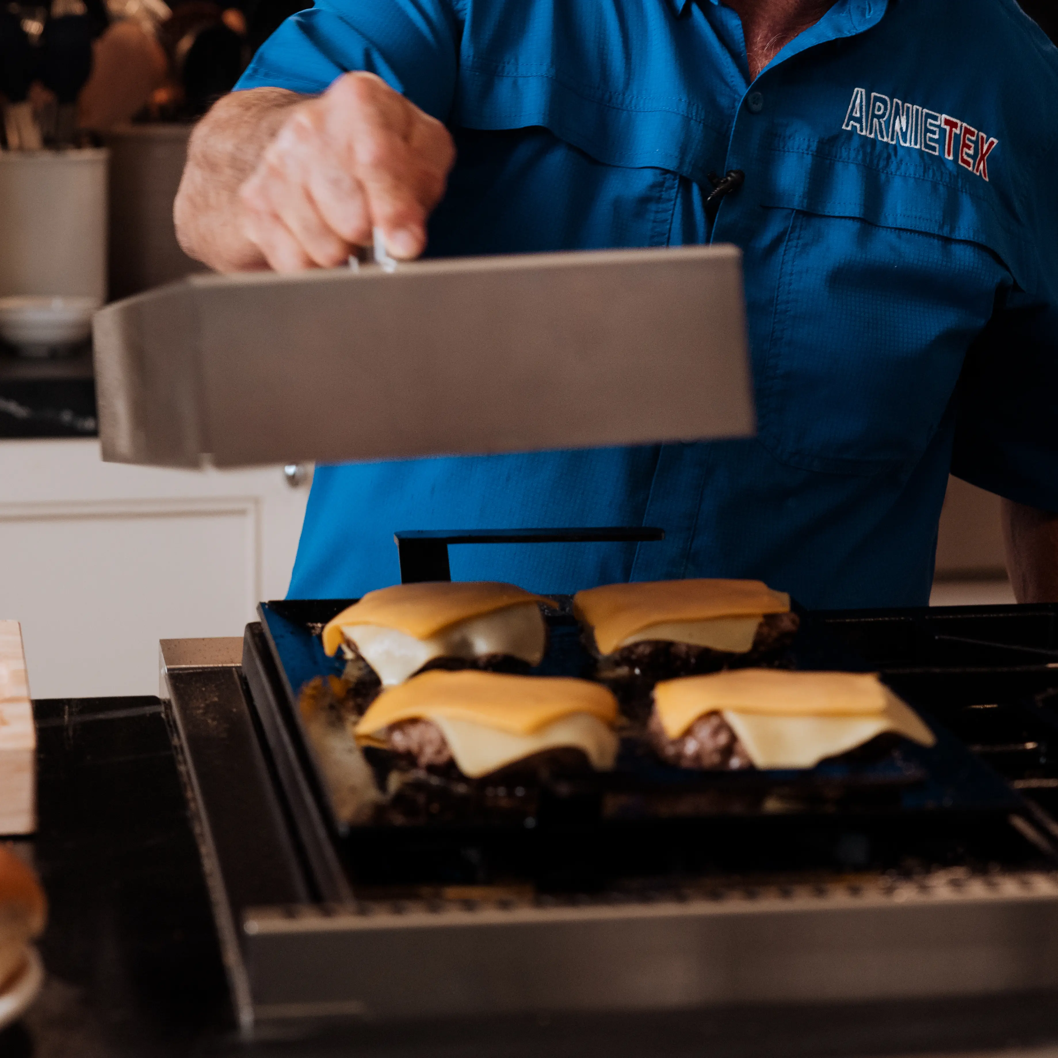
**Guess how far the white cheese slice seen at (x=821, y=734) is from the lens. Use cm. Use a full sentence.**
From the viewpoint of this photo, the white cheese slice seen at (x=821, y=734) is 82.0 cm away.

